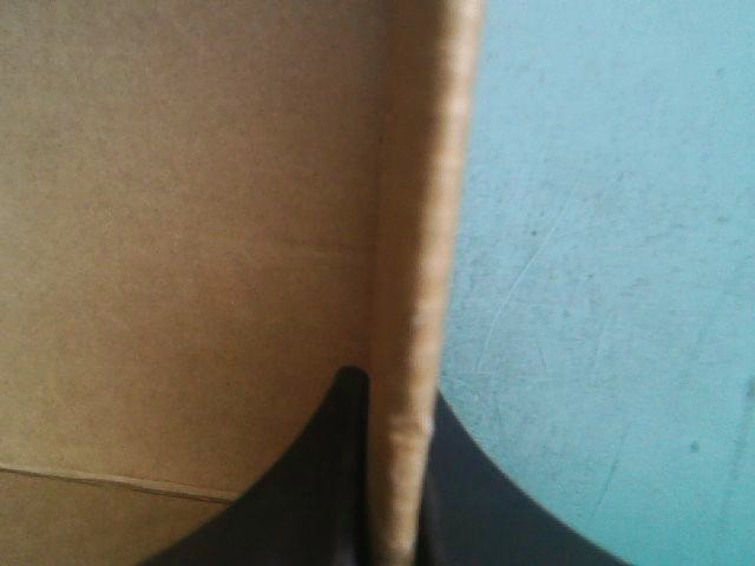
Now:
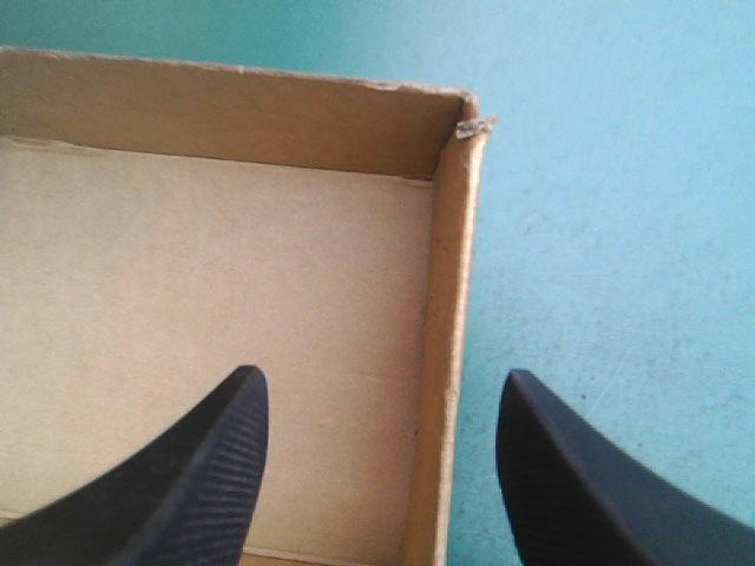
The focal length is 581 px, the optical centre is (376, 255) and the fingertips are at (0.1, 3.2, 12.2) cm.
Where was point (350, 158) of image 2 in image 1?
out of view
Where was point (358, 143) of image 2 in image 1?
out of view
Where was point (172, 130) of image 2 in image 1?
out of view
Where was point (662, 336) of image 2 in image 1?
[606, 170]
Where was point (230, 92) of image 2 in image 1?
out of view
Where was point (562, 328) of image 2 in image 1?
[511, 167]
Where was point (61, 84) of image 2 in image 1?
out of view
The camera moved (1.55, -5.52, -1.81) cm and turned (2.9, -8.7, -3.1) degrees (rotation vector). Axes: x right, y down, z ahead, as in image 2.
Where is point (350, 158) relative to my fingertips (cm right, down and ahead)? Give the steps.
Match in image 1: out of view, so can't triangulate
Estimated depth ≈ 25.7 cm
Right of the camera = (x - centre x) × depth / focal length = (350 - 376) × 25.7 / 581 = -1.2 cm
Down from the camera = (y - centre y) × depth / focal length = (158 - 255) × 25.7 / 581 = -4.3 cm
From the fingertips = (right, down, depth) - fingertips = (-1.2, -4.3, 25.7) - (0.1, 3.2, 12.2) = (-1.3, -7.5, 13.5) cm
Between the fingers? no
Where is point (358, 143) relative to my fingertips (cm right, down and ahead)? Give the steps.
Match in image 1: out of view, so can't triangulate
Estimated depth ≈ 23.6 cm
Right of the camera = (x - centre x) × depth / focal length = (358 - 376) × 23.6 / 581 = -0.7 cm
Down from the camera = (y - centre y) × depth / focal length = (143 - 255) × 23.6 / 581 = -4.5 cm
From the fingertips = (right, down, depth) - fingertips = (-0.7, -4.5, 23.6) - (0.1, 3.2, 12.2) = (-0.8, -7.7, 11.4) cm
Between the fingers? no
